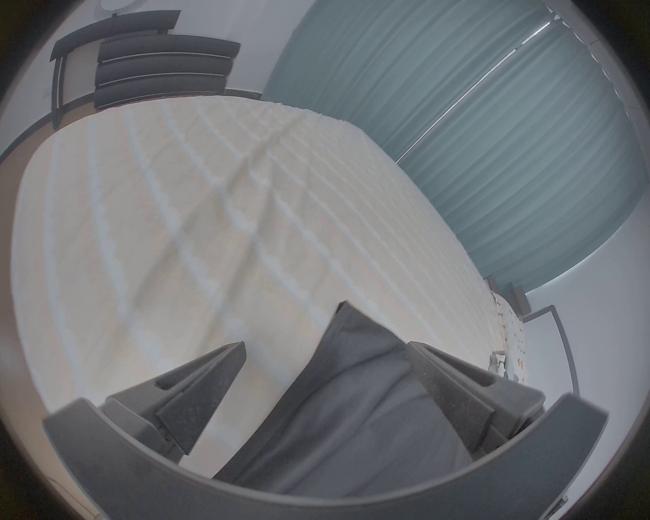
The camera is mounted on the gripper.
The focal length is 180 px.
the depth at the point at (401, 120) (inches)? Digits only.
41.4
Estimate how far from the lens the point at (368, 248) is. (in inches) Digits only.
12.8
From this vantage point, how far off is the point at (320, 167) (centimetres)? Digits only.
38.4
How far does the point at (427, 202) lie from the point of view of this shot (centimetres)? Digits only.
93.6
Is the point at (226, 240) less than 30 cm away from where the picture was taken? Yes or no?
Yes.
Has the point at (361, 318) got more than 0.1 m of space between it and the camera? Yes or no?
Yes.
